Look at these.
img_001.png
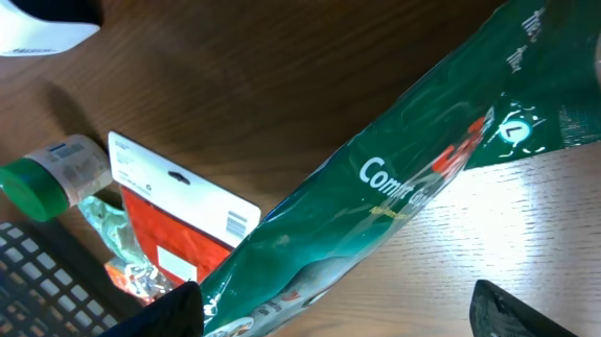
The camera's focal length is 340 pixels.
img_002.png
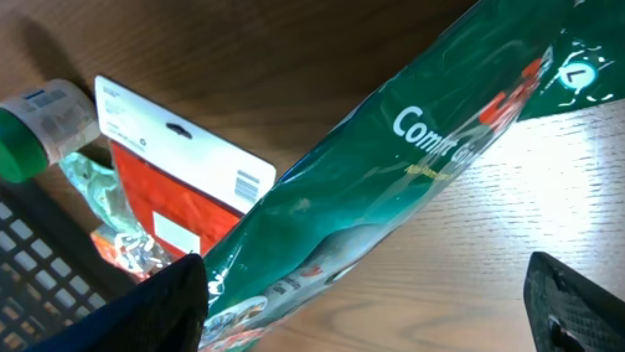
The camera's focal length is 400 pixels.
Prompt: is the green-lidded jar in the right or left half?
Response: Left.

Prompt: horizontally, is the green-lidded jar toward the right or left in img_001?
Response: Left.

